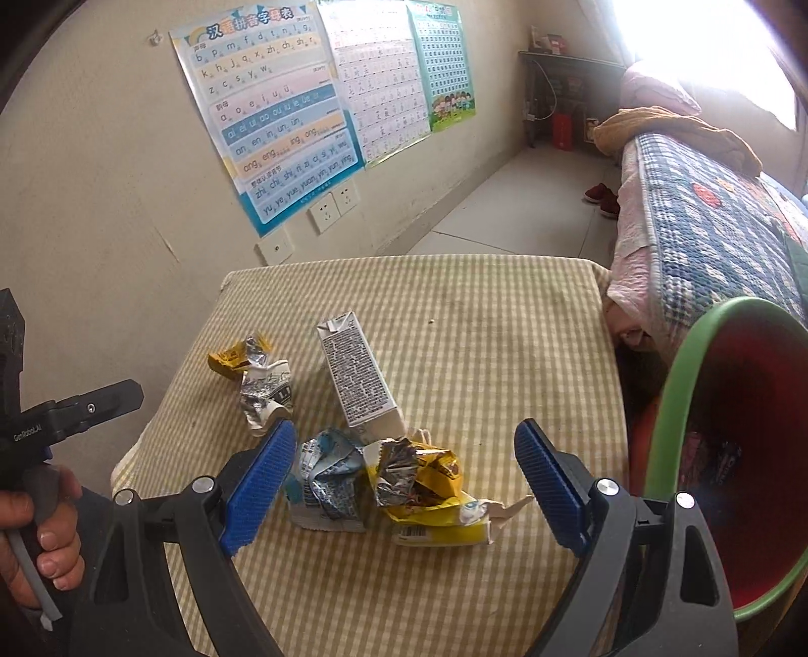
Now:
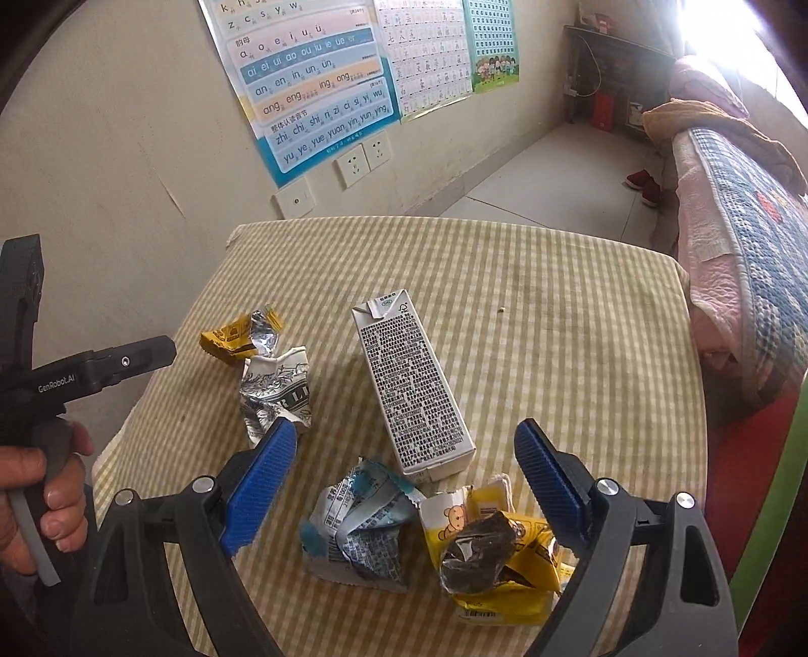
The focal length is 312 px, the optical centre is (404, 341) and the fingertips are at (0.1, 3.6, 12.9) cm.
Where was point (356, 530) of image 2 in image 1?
[323, 475]
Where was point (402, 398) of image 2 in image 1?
[349, 379]
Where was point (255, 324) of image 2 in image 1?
[249, 347]
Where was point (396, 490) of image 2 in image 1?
[351, 448]
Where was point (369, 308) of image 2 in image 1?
[328, 325]
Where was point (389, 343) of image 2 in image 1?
[341, 347]
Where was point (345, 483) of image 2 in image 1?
[314, 441]
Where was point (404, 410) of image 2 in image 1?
[349, 387]
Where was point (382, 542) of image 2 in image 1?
[342, 487]
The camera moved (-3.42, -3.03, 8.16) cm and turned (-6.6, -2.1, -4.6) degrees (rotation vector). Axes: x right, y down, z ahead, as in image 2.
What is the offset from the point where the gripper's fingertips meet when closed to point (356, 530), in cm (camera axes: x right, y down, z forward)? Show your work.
In image 1: (323, 475)
Lens distortion: too large to triangulate
Depth: about 14.3 cm
Right of the camera: about -2.5 cm
Down from the camera: about 10.2 cm
Offset = (right, down, depth) - fingertips = (-2.5, 10.2, 14.3) - (0.1, 3.6, 12.9) = (-2.6, 6.6, 1.4) cm
Between the fingers? no
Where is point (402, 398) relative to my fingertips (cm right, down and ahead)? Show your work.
In image 1: (349, 379)
Lens distortion: small
Corrected for the turn = (349, 379) rotated by (6.6, 2.1, 4.6) degrees = (360, 339)
Parallax in y = 339 - 398 = -59 px
Pixels from centre = 339 - 341 = -2 px
Depth = (focal length * move down - pixels from centre * move ahead) / parallax = (312 * (-3.03) - (-2) * 8.16) / (-59) = (-945.36 - (-16.32)) / (-59) = -929.04 / (-59) = 15.7 cm
Right of the camera = (x - centre x) * depth / focal length = (402 - 404) * 15.7 / 312 = -0.1 cm
Down from the camera = (y - centre y) * depth / focal length = (398 - 341) * 15.7 / 312 = 2.9 cm
Offset = (right, down, depth) - fingertips = (-0.1, 2.9, 15.7) - (0.1, 3.6, 12.9) = (-0.2, -0.7, 2.8) cm
Between the fingers? no
